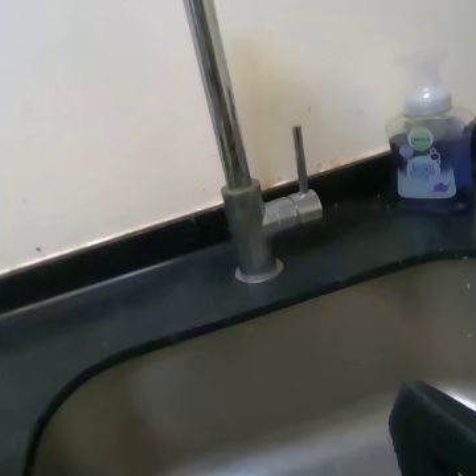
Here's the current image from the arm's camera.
If we cropped this photo down to only its left half, would the soap bottle at (433, 147) still be in it?
Answer: no
Suppose I flip the picture like a mirror. Where does the faucet at (224, 146) land relative to the soap bottle at (433, 147): right or left?
Answer: right
